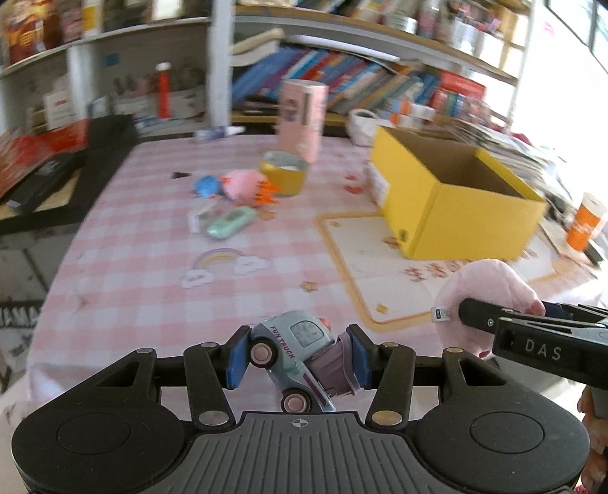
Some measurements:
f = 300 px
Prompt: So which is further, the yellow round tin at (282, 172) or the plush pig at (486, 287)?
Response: The yellow round tin, by depth.

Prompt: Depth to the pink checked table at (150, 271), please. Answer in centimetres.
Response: Somewhere near 31 centimetres.

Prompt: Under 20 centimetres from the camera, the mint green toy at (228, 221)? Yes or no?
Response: No

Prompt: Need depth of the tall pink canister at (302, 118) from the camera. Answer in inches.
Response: Estimated at 20 inches.

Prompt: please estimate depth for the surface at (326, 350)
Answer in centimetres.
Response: 13 centimetres from the camera.

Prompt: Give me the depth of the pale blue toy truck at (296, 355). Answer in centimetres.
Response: Its depth is about 12 centimetres.

